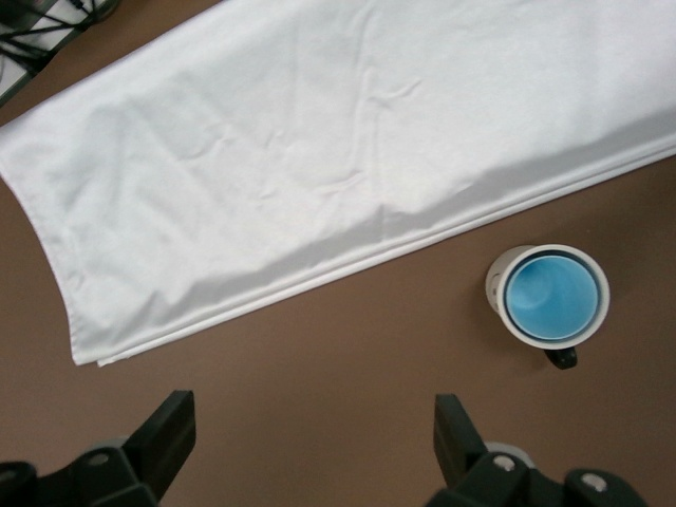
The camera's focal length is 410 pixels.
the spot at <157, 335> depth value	20 in
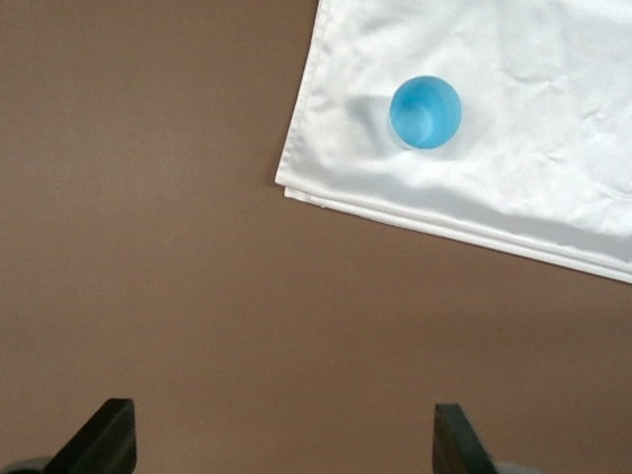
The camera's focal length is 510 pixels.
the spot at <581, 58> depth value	24 in
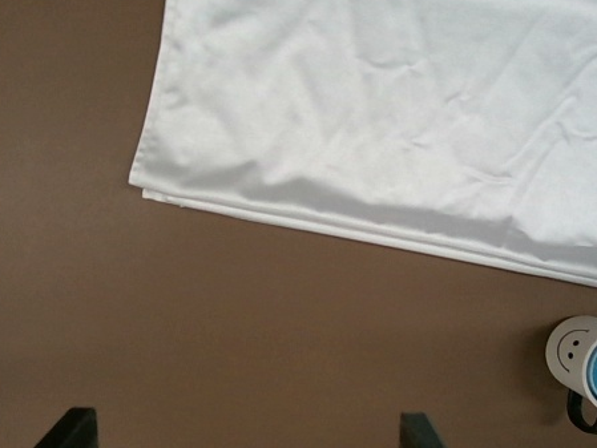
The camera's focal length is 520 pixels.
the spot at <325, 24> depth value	24 in
